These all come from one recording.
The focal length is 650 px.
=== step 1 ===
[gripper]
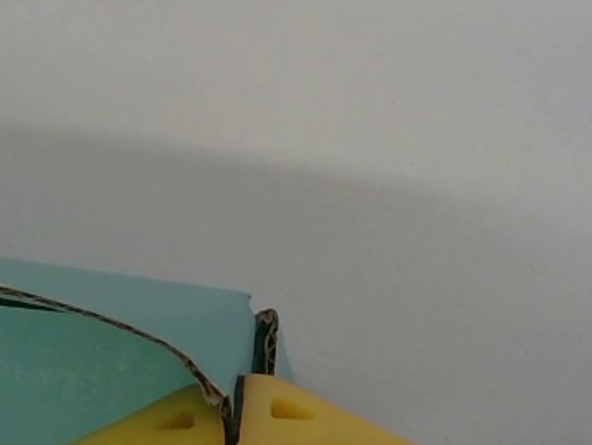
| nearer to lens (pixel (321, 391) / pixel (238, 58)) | pixel (321, 391) |
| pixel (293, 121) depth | 25cm |
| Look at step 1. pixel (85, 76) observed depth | 25cm |
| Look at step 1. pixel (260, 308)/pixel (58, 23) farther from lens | pixel (58, 23) |
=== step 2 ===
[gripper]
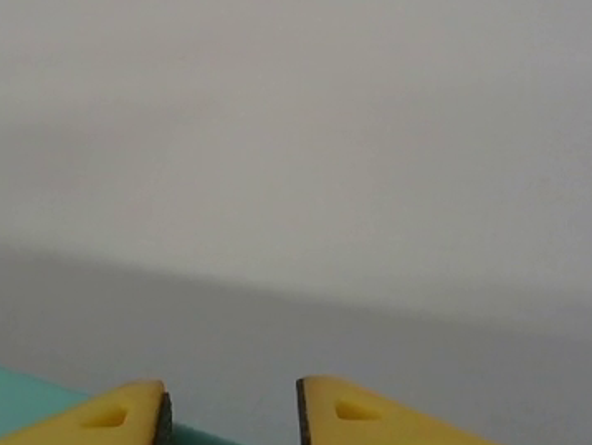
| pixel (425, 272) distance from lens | 20cm |
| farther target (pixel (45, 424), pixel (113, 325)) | pixel (113, 325) |
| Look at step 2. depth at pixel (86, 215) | 27cm |
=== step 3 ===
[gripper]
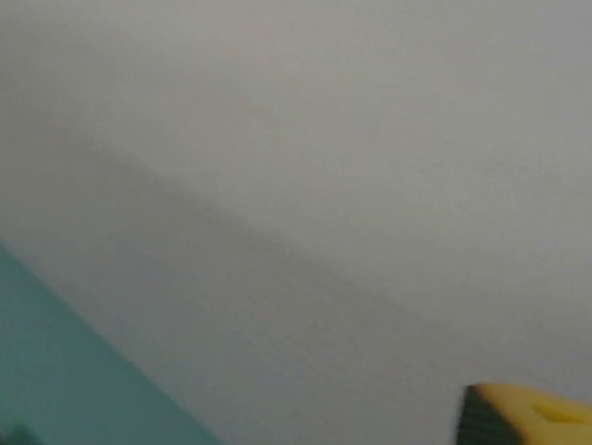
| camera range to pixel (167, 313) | 21cm |
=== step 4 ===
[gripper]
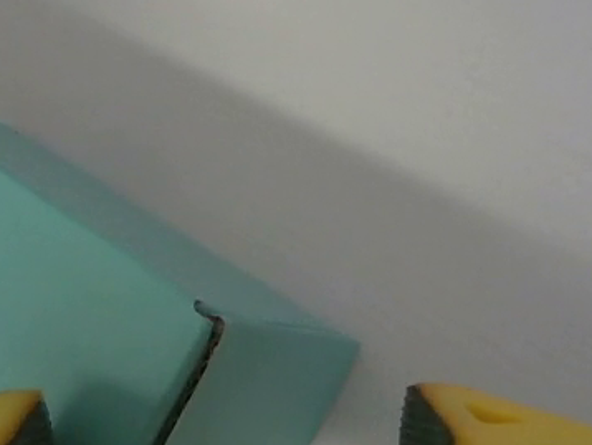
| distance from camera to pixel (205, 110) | 23cm |
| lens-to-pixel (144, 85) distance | 24cm |
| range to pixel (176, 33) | 24cm |
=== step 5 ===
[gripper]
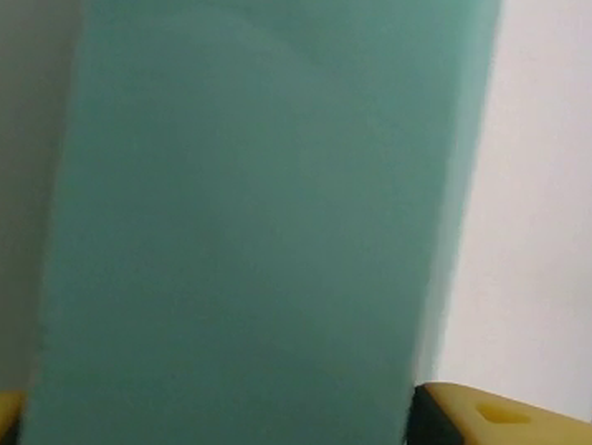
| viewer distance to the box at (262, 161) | 7cm |
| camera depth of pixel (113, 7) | 6cm |
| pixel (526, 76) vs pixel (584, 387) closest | pixel (526, 76) |
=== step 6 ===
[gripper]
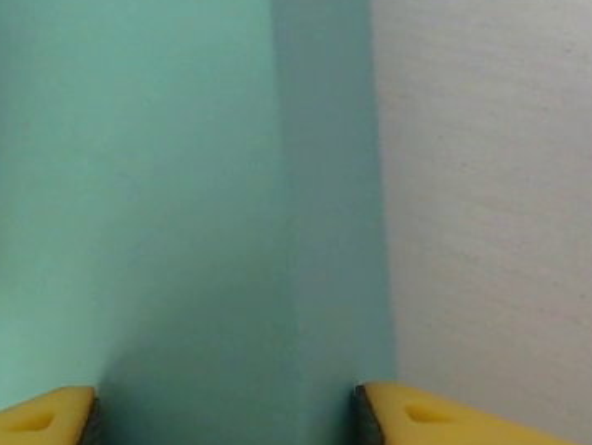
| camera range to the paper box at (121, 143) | 9cm |
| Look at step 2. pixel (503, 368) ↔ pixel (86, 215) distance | 18cm |
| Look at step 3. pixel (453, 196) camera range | 20cm |
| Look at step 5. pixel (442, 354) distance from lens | 28cm |
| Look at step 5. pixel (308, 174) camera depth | 7cm |
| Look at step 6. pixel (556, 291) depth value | 10cm |
